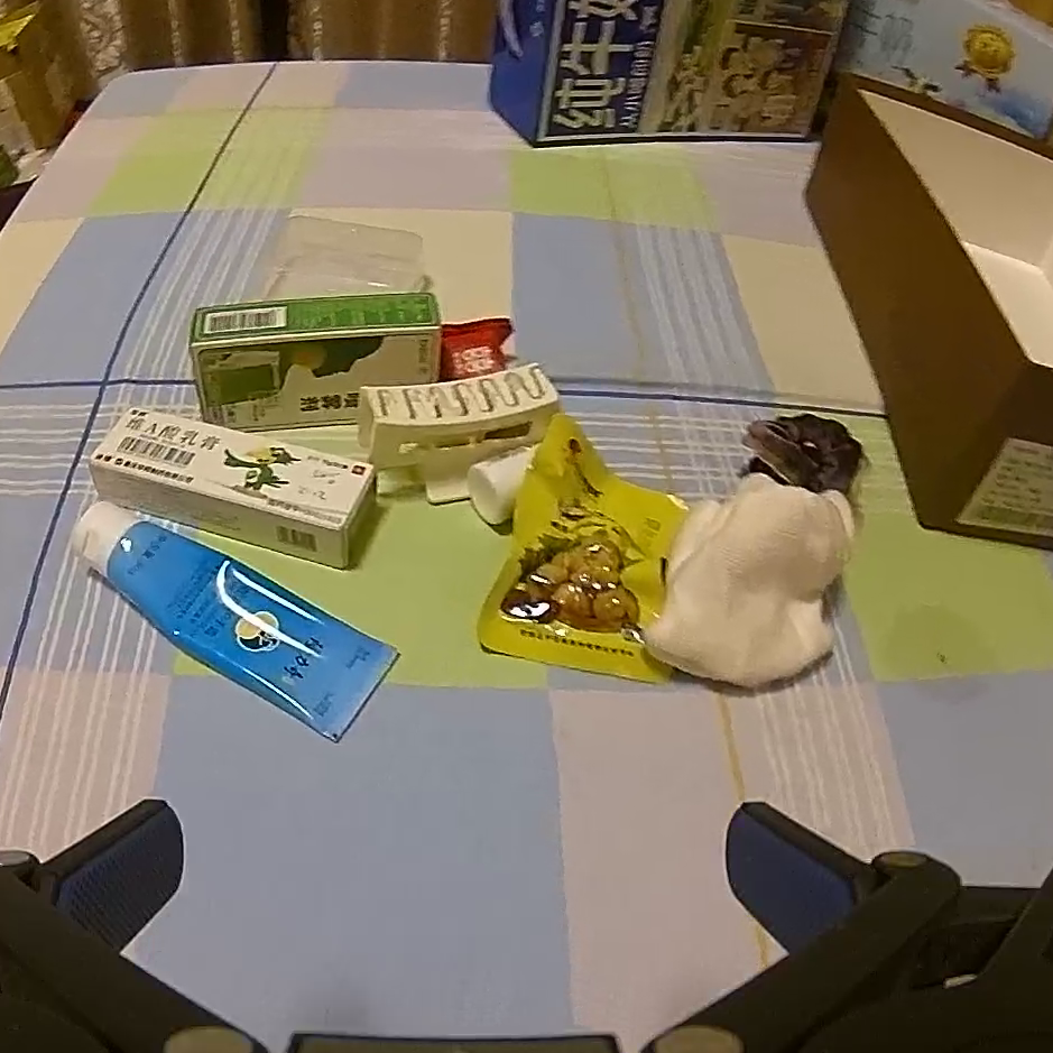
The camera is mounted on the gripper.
Query: Starting at the blue tube in the picture, which direction, right or left, leads horizontally to the yellow snack packet at [578, 590]?
Result: Right
Query: Would it be a mistake to describe the yellow snack packet at [578, 590] as being to the right of the blue tube in this photo?
Result: No
